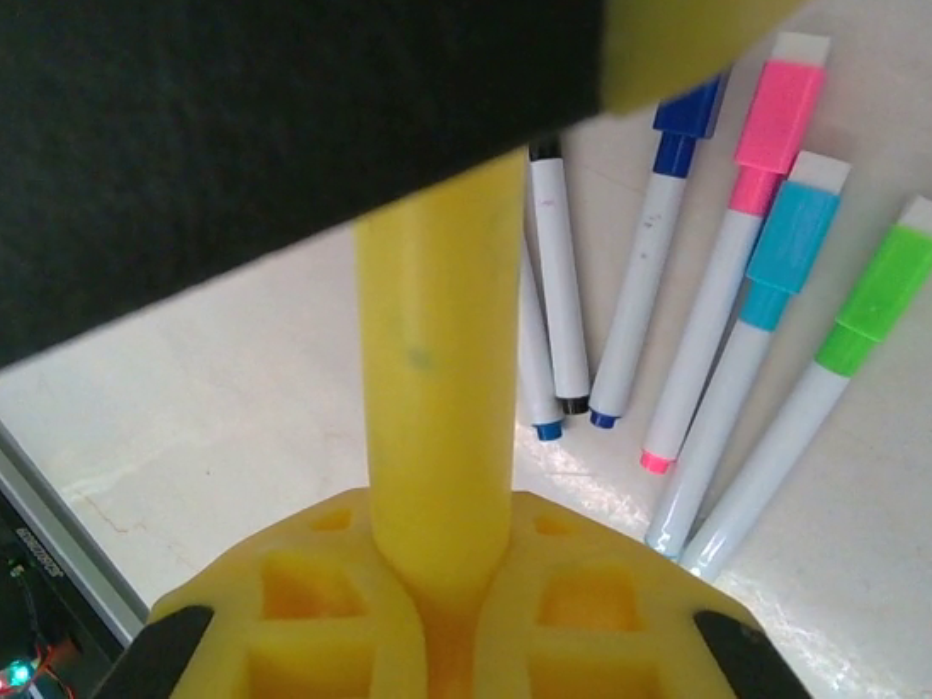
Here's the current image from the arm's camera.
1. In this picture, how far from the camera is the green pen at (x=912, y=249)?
140 millimeters
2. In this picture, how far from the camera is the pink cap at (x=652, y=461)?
179 millimeters
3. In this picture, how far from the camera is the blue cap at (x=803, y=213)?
151 millimeters
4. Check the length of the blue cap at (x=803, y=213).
34 millimeters
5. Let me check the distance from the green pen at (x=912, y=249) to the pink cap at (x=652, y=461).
80 millimeters
